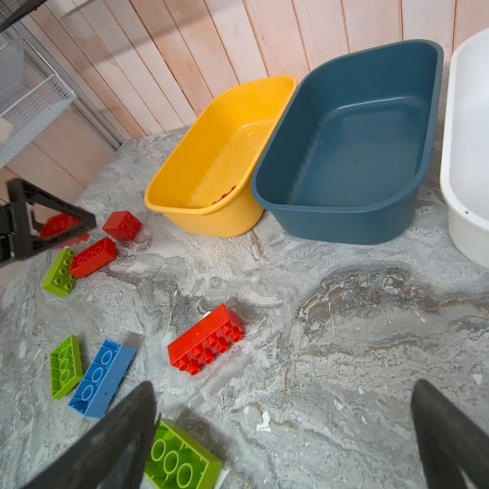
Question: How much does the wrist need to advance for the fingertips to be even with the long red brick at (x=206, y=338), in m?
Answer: about 0.125m

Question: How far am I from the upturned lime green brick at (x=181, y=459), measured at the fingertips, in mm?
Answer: about 176mm

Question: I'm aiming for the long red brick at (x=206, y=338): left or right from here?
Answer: left

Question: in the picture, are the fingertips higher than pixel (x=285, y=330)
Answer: no

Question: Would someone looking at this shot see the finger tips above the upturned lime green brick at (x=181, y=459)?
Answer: yes

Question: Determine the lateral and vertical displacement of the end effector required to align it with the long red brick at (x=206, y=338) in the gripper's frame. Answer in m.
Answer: 0.074m to the left, then 0.099m down

